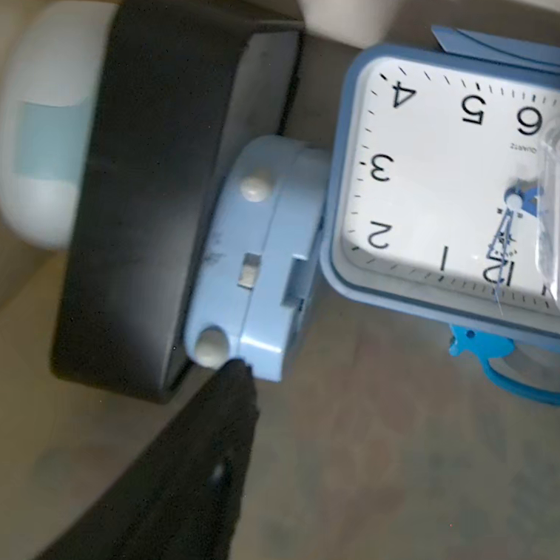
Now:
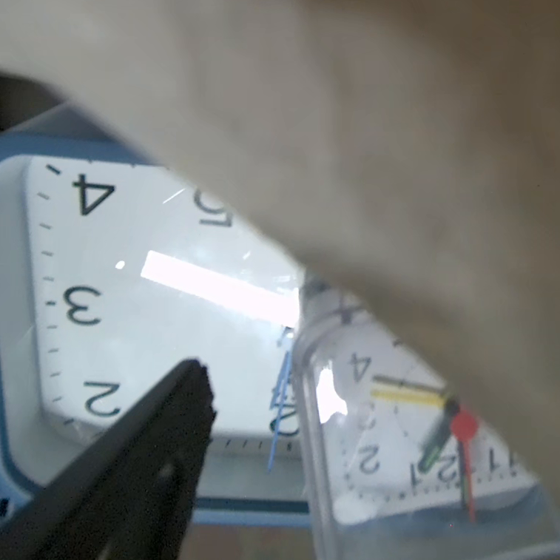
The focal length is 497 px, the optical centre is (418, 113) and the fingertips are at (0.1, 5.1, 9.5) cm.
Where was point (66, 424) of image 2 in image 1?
[353, 249]
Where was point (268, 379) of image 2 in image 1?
[487, 237]
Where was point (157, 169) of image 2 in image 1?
[454, 76]
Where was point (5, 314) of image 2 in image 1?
[346, 160]
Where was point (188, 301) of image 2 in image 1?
[443, 172]
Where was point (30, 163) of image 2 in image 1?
[376, 68]
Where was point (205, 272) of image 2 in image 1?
[457, 153]
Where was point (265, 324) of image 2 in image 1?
[490, 197]
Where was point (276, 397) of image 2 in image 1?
[491, 251]
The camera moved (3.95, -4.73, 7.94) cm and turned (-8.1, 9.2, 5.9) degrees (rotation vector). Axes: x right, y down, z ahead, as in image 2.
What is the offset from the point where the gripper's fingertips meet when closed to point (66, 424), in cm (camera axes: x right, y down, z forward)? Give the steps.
Match in image 1: (353, 249)
Lens distortion: small
With the camera's turn undone = (353, 249) rotated by (8.1, -9.2, -5.9) degrees = (284, 189)
Parallax in y = 189 - 424 = -235 px
Pixels from centre = 189 - 113 = 76 px
Depth = (focal length × move down - pixels from centre × move ahead) / parallax = (497 × (-4.73) - 76 × 7.94) / (-235) = (-2350.81 - 603.44) / (-235) = -2954.25 / (-235) = 12.6 cm
Right of the camera ≈ -8.9 cm
Down from the camera ≈ 7.4 cm
From the fingertips = (right, down, depth) - fingertips = (-8.9, 7.4, 12.6) - (0.1, 5.1, 9.5) = (-9.0, 2.3, 3.1) cm
Is that point where the fingertips would close? no
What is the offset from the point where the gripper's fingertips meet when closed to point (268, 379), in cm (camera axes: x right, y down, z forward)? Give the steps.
Match in image 1: (487, 237)
Lens distortion: small
With the camera's turn undone = (487, 237) rotated by (8.1, -9.2, -5.9) degrees = (414, 160)
Parallax in y = 160 - 379 = -219 px
Pixels from centre = 160 - 113 = 47 px
Depth = (focal length × move down - pixels from centre × move ahead) / parallax = (497 × (-4.73) - 47 × 7.94) / (-219) = (-2350.81 - 373.18) / (-219) = -2723.99 / (-219) = 12.4 cm
Right of the camera ≈ -3.7 cm
Down from the camera ≈ 6.2 cm
From the fingertips = (right, down, depth) - fingertips = (-3.7, 6.2, 12.4) - (0.1, 5.1, 9.5) = (-3.8, 1.1, 2.9) cm
Is that point where the fingertips would close? no
